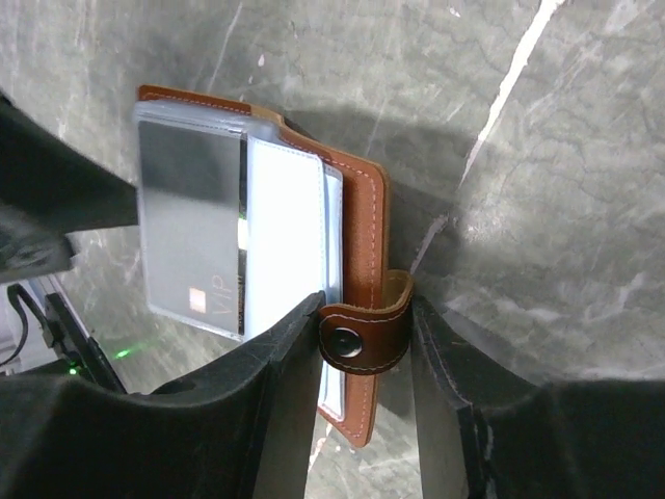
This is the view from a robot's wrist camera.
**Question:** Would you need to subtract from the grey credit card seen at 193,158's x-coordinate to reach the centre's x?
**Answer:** no

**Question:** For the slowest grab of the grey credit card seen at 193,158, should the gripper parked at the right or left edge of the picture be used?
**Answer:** right

